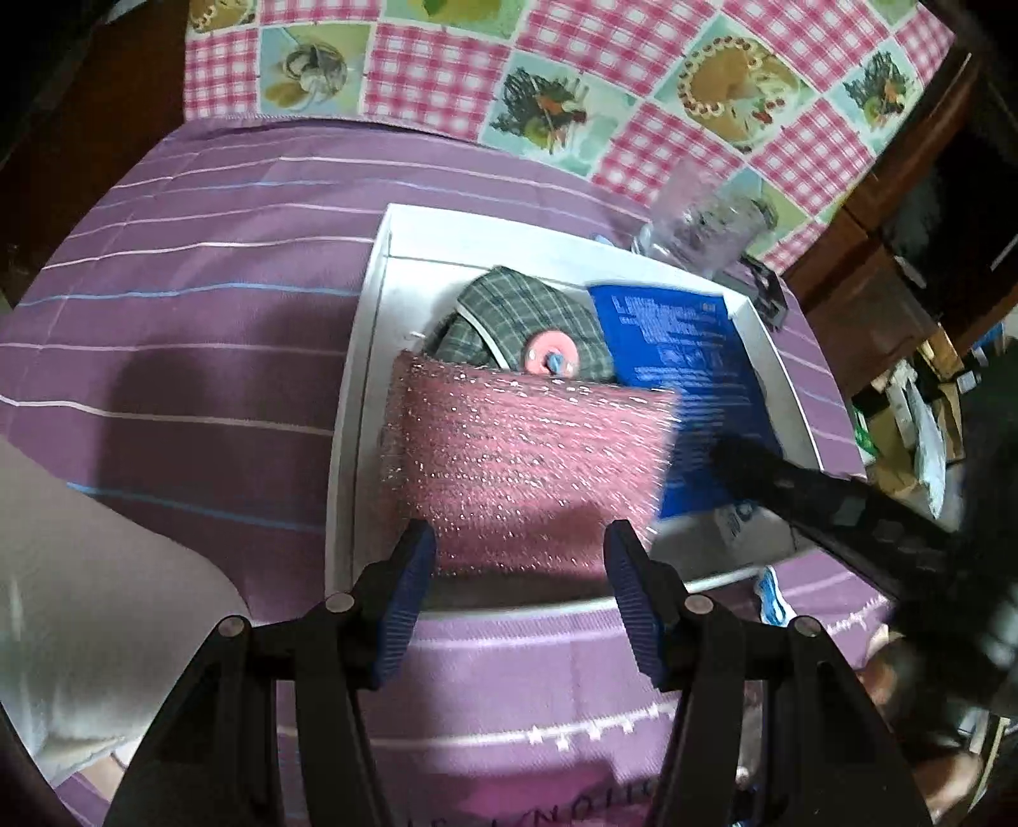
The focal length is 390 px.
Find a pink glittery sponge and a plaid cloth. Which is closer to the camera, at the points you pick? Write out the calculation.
Pink glittery sponge: at (517, 466), depth ≈ 13.1 cm
Plaid cloth: at (514, 305), depth ≈ 15.8 cm
Depths: 13.1 < 15.8
Closer to the camera: pink glittery sponge
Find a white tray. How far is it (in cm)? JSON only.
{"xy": [425, 254], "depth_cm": 21.4}
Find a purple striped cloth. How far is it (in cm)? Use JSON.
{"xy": [553, 722], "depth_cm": 13.0}
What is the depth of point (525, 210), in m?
0.286
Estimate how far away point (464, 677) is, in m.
0.131
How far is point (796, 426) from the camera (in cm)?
21.7
